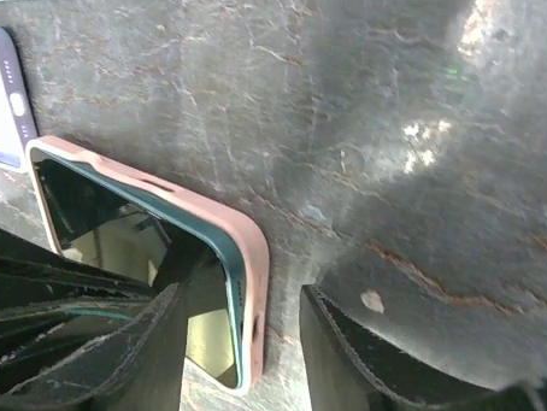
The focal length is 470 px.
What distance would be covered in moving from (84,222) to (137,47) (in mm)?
94

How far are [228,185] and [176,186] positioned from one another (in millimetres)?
27

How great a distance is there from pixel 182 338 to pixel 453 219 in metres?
0.08

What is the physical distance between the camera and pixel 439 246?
0.12m

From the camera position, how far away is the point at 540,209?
0.327 feet

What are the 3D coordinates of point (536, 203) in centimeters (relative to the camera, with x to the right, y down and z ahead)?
(5.5, 0.0, 10.0)

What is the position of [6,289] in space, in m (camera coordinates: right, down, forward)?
(-0.077, 0.024, 0.130)

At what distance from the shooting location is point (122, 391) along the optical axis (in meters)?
0.07

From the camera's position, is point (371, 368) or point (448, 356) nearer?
point (371, 368)

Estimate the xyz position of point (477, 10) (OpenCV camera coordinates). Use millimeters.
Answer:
(40, -39, 97)

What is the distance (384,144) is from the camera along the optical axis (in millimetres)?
119

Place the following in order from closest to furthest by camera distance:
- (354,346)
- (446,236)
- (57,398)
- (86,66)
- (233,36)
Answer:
1. (57,398)
2. (354,346)
3. (446,236)
4. (233,36)
5. (86,66)

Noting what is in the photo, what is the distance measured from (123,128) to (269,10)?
0.09 m

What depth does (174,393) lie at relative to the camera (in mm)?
111

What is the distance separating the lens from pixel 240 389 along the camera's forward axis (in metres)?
0.18

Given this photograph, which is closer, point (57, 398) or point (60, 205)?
point (57, 398)

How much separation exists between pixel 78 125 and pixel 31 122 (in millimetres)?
46

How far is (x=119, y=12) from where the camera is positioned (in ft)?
0.56

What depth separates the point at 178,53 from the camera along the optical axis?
0.16 meters

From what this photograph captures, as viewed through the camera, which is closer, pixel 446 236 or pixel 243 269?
pixel 446 236

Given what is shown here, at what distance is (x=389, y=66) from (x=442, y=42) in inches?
0.51

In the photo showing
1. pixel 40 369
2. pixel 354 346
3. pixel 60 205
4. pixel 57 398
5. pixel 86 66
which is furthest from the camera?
pixel 60 205

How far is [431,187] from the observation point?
0.11 m
